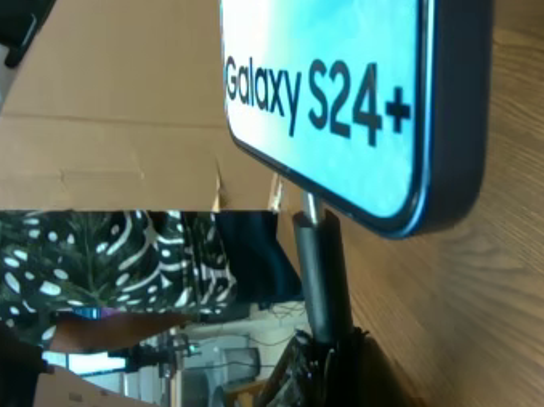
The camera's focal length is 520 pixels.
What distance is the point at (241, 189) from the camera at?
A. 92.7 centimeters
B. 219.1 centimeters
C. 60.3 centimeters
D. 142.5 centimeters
A
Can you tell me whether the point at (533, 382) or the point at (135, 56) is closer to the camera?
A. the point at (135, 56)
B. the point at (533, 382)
B
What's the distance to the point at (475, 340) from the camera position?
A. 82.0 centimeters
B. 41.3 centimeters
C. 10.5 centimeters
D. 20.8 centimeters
B
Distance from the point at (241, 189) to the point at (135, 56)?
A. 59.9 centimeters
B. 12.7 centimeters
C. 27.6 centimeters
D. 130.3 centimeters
C
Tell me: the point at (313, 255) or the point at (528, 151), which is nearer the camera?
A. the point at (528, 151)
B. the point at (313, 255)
B
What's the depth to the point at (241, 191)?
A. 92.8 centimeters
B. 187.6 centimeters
A
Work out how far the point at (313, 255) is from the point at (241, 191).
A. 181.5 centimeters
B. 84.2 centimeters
B
